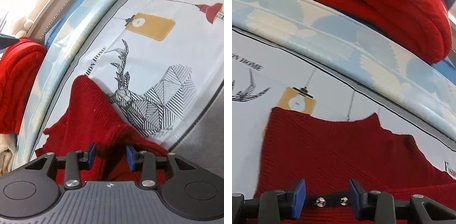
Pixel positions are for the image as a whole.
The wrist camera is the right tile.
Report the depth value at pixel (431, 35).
0.563 m

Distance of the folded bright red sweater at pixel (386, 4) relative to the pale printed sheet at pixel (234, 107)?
0.517 m

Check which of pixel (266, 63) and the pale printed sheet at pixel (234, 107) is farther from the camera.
pixel (266, 63)

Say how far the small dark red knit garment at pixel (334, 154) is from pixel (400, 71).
0.367 m

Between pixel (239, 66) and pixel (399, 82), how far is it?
0.400 m

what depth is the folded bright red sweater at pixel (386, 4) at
0.534 m

